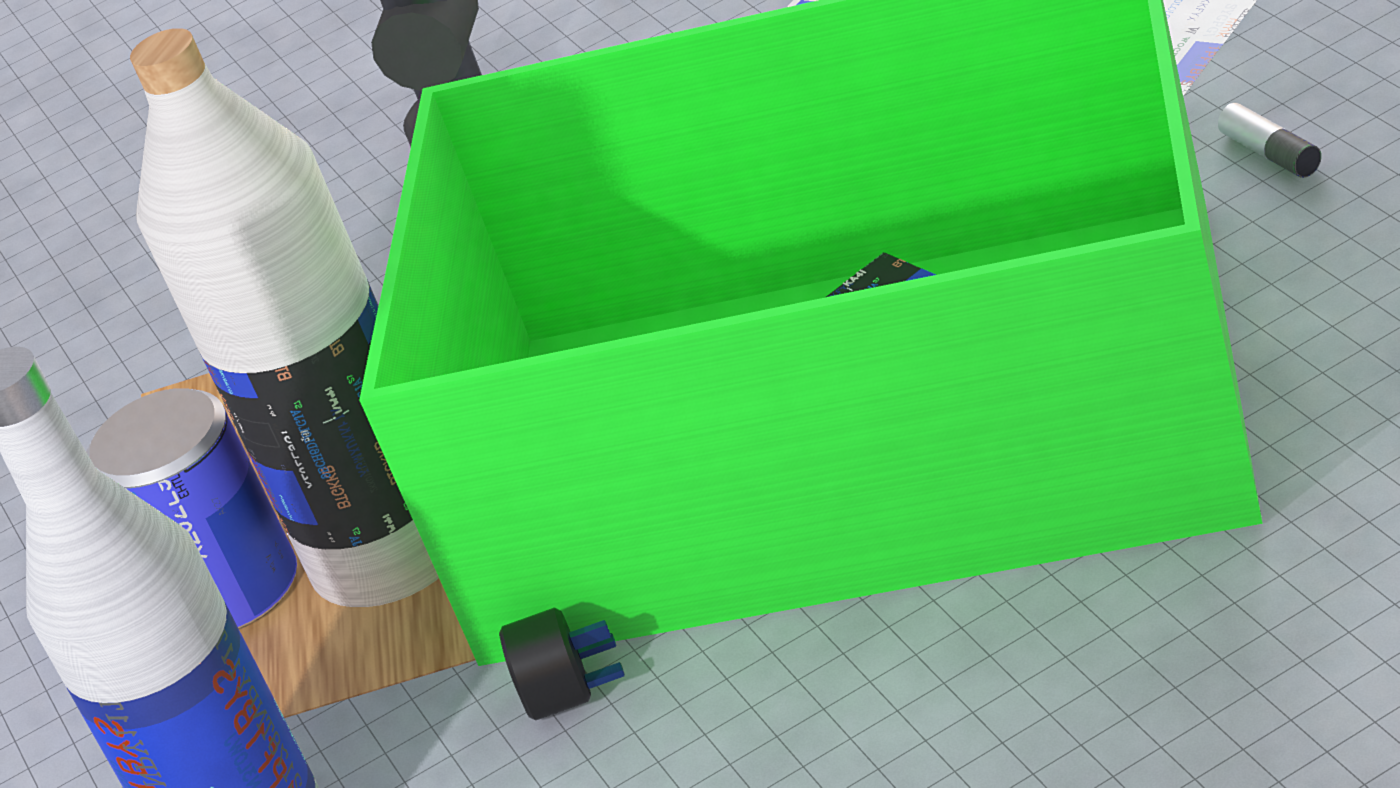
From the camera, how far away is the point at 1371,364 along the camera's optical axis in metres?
1.40

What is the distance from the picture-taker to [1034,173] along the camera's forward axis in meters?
1.52

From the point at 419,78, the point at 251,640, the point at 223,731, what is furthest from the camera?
the point at 419,78

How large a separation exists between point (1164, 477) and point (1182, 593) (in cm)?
5.3

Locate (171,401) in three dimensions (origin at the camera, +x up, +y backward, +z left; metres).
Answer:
(-0.004, -1.460, 0.265)

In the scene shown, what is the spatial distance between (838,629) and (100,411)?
1.730ft

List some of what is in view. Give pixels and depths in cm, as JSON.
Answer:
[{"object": "bottle", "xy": [275, 319], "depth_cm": 135.8}, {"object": "plug", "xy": [555, 661], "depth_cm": 134.1}]

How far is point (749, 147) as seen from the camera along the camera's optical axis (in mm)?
1521

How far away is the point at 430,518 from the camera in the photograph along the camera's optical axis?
4.433 feet

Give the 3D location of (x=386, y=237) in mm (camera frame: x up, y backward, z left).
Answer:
(93, -1737, 187)

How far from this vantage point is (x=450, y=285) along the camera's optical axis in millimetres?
1469

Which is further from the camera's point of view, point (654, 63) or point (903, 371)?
point (654, 63)

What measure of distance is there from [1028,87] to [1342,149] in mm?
182

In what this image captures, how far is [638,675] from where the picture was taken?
54.09 inches

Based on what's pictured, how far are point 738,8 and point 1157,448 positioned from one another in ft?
2.02

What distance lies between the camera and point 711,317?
5.168 ft

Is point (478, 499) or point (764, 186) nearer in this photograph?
point (478, 499)

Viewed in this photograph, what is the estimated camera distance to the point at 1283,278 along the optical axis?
4.830 ft
